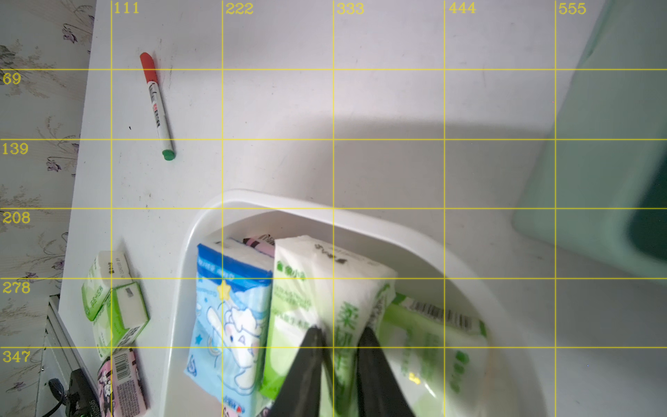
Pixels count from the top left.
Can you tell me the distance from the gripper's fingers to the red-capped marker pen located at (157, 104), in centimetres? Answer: 30.3
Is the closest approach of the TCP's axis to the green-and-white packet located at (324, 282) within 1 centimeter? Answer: No
